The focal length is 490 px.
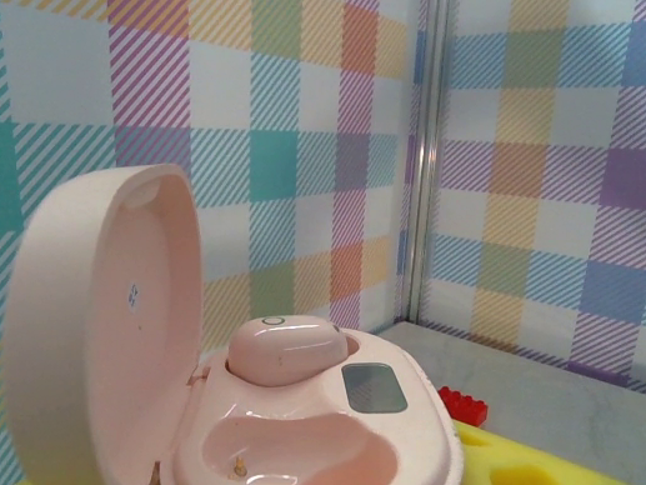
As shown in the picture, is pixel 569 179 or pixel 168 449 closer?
pixel 168 449

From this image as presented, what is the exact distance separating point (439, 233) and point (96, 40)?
689 millimetres

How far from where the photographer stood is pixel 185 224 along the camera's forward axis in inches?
3.44

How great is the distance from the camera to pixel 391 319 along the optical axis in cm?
97.0

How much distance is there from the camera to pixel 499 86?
0.846 metres

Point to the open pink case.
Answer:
(293, 454)

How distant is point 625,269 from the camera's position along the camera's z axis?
2.521 ft

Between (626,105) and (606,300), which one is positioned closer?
(626,105)

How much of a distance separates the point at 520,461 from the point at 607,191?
0.821 m

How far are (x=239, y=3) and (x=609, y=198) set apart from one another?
61.2 cm

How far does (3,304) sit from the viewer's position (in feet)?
1.313

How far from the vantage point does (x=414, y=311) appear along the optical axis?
98.4cm

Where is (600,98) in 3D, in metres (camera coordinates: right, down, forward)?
(0.420, -0.218, 0.759)

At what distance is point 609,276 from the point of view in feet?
2.569

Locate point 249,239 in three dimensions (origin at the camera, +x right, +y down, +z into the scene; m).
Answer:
(-0.094, -0.004, 0.621)

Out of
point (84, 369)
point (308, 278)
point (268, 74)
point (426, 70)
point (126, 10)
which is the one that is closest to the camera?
point (84, 369)

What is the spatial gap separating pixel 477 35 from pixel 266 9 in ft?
1.432

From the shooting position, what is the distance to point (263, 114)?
0.605 m
